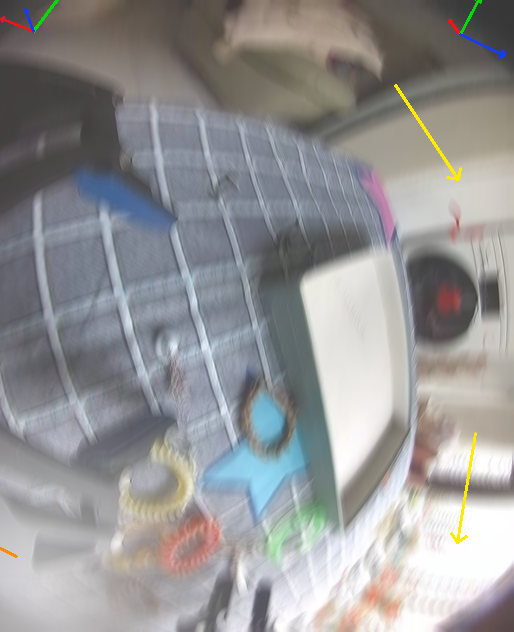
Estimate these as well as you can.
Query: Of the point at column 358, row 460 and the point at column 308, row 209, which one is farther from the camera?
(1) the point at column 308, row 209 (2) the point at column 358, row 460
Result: 2
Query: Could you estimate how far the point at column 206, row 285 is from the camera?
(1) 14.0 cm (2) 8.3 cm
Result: 1
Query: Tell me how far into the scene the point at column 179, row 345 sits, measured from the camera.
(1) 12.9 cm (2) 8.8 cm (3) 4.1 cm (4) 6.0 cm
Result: 1
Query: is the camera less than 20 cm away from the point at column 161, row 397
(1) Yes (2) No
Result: 1
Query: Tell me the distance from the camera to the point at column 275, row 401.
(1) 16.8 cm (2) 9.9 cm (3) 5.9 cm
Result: 1
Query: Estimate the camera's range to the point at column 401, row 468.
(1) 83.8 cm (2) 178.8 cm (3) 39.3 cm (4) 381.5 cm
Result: 3
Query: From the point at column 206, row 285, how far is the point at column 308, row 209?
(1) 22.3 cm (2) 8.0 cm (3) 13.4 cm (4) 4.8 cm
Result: 3
